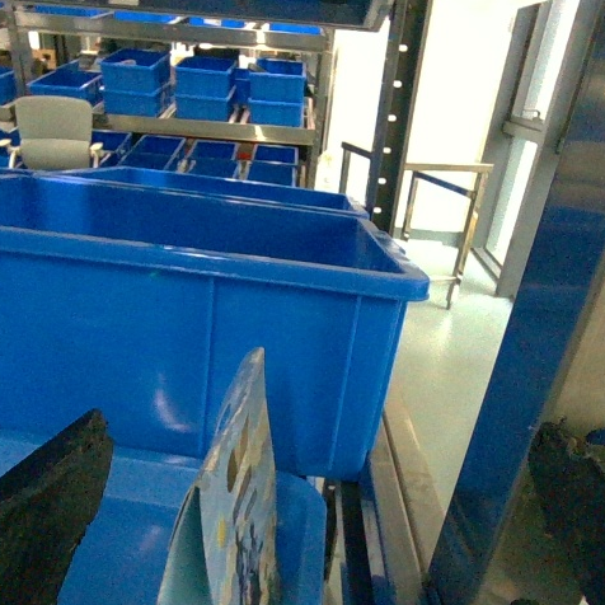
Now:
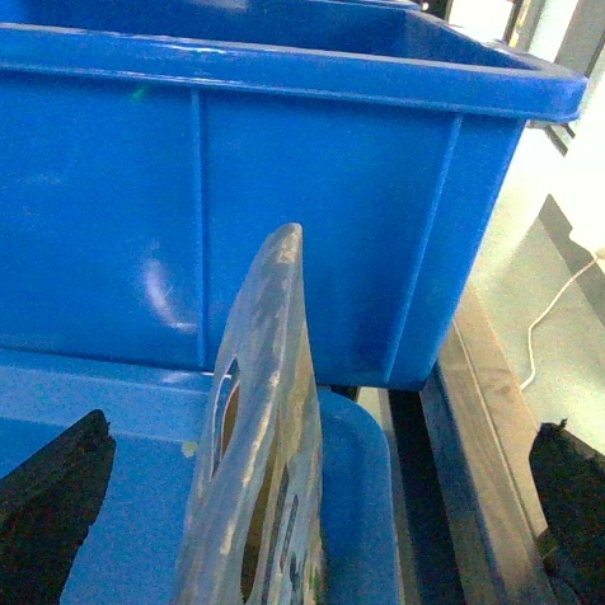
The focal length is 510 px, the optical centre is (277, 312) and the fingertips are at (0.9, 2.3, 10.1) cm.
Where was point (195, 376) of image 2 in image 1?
[193, 460]
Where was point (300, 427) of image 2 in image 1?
[259, 454]
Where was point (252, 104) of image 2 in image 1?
[243, 286]
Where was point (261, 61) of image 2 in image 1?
[250, 264]
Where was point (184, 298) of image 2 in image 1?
[192, 406]
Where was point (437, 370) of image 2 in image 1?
[368, 465]
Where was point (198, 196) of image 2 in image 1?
[208, 340]
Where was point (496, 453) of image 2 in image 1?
[402, 516]
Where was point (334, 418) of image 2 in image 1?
[289, 489]
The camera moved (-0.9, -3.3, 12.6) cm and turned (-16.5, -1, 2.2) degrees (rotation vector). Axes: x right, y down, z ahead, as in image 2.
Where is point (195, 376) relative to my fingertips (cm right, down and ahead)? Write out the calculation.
In image 1: (193, 460)
Lens distortion: small
Corrected for the turn = (193, 460) rotated by (16.5, 1, -2.2) degrees = (208, 312)
Disparity in y = 312 - 376 = -64 px
Pixels from centre = 312 - 312 = 0 px
Depth = (focal length × move down - pixels from centre × move ahead) / disparity = (510 × (-3.3) - 0 × 12.6) / (-64) = (-1683 - 0) / (-64) = -1683 / (-64) = 26.3 cm
Right of the camera = (x - centre x) × depth / focal length = (195 - 277) × 26.3 / 510 = -4.2 cm
Down from the camera = (y - centre y) × depth / focal length = (376 - 312) × 26.3 / 510 = 3.3 cm
From the fingertips = (right, down, depth) - fingertips = (-4.2, 3.3, 26.3) - (0.9, 2.3, 10.1) = (-5.1, 1.0, 16.2) cm
If I closed now, would that point be between the fingertips? no
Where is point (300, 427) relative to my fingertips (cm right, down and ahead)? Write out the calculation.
In image 1: (259, 454)
Lens distortion: small
Corrected for the turn = (259, 454) rotated by (16.5, 1, -2.2) degrees = (271, 304)
Disparity in y = 304 - 427 = -123 px
Pixels from centre = 304 - 312 = -8 px
Depth = (focal length × move down - pixels from centre × move ahead) / disparity = (510 × (-3.3) - (-8) × 12.6) / (-123) = (-1683 - (-100.8)) / (-123) = -1582.2 / (-123) = 12.9 cm
Right of the camera = (x - centre x) × depth / focal length = (300 - 277) × 12.9 / 510 = 0.6 cm
Down from the camera = (y - centre y) × depth / focal length = (427 - 312) × 12.9 / 510 = 2.9 cm
From the fingertips = (right, down, depth) - fingertips = (0.6, 2.9, 12.9) - (0.9, 2.3, 10.1) = (-0.3, 0.6, 2.8) cm
If I closed now, would that point be between the fingertips? no
